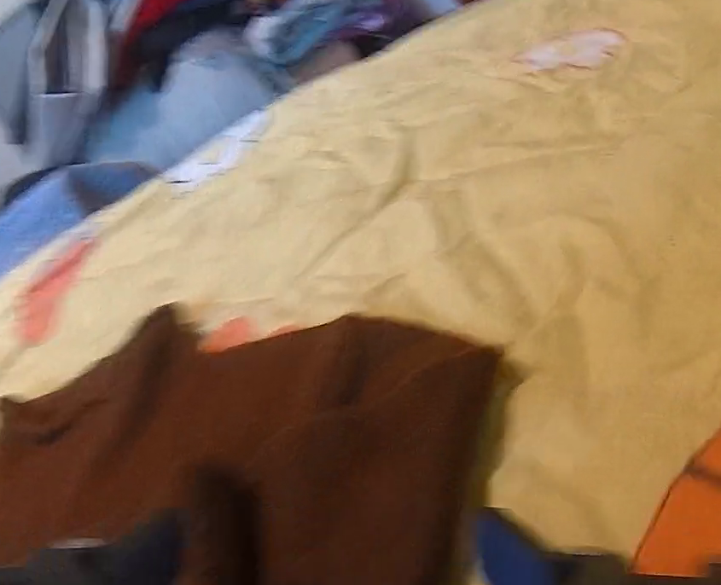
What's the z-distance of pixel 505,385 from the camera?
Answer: 188 millimeters
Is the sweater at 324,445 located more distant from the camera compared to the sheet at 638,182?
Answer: No
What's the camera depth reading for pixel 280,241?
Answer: 335 millimeters
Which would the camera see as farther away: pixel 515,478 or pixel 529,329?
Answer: Pixel 529,329
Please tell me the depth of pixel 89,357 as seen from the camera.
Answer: 364 millimeters
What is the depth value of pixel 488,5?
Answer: 457 millimeters
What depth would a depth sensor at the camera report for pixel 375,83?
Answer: 443 millimeters
